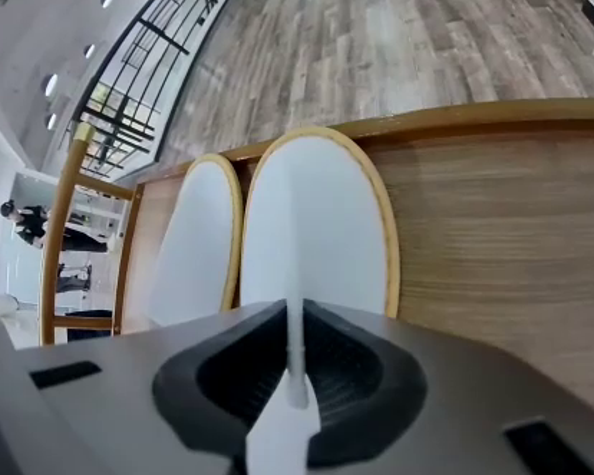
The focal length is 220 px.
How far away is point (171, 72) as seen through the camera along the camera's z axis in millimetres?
2100

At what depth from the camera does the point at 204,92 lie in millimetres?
1742

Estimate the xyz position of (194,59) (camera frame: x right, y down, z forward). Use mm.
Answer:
(-1409, -2328, 2135)

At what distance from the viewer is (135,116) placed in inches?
75.52

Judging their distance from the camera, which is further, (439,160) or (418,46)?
(418,46)

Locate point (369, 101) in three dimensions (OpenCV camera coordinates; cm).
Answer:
(32.7, -59.2, 80.9)

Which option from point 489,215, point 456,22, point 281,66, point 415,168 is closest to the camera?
point 489,215

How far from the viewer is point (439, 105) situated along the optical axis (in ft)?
2.10

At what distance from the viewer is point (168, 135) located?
6.770 ft

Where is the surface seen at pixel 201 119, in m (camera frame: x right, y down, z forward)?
(-0.863, -1.022, 1.650)

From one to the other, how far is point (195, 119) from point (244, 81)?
0.65 metres

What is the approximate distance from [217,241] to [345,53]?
1282mm

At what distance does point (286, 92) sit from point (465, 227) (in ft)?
4.37

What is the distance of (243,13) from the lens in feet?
5.70

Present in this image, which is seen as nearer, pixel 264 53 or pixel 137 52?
pixel 264 53

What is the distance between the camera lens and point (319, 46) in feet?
3.30

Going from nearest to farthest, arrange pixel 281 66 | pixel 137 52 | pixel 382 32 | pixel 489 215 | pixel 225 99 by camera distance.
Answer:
pixel 489 215 → pixel 382 32 → pixel 281 66 → pixel 225 99 → pixel 137 52

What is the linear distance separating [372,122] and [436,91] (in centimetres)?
89.5

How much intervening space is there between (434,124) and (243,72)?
1.90m

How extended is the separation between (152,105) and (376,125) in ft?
9.92

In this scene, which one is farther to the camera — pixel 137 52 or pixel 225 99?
pixel 137 52

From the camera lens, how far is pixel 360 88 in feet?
2.75

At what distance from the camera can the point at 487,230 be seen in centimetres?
8.4
